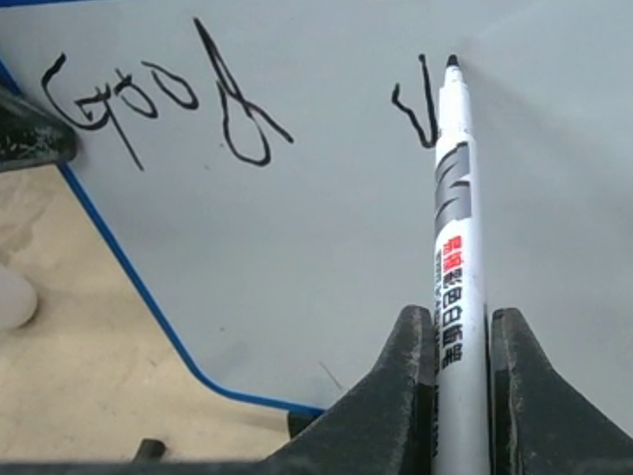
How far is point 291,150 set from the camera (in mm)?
252

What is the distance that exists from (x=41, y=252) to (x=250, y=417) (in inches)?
8.88

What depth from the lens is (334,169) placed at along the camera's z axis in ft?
0.82

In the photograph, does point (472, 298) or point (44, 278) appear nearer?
point (472, 298)

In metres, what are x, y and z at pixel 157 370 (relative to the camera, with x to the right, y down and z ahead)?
(-0.086, 0.075, 0.455)

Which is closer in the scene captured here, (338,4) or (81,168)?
(338,4)

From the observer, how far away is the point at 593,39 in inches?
6.82

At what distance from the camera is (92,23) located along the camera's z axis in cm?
25.7

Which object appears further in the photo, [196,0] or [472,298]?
[196,0]

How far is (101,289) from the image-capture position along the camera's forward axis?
1.679 ft

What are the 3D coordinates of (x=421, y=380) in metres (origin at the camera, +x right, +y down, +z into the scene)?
(0.015, 0.020, 0.108)

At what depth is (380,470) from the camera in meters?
0.08

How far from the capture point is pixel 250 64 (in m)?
0.24

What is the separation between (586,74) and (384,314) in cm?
13.4

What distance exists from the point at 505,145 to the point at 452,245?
0.223 feet

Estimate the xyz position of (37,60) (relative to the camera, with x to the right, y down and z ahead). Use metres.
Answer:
(-0.092, -0.060, 0.283)

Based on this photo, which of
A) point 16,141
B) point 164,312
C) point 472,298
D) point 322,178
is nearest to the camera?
point 472,298

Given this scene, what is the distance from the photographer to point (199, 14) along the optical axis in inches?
9.17

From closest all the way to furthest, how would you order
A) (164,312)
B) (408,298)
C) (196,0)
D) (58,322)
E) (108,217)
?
(196,0) < (408,298) < (108,217) < (164,312) < (58,322)

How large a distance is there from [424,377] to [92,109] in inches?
8.23

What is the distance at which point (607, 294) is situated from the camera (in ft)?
0.74

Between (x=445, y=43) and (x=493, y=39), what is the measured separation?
1.4 centimetres

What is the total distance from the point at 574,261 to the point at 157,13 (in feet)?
0.48
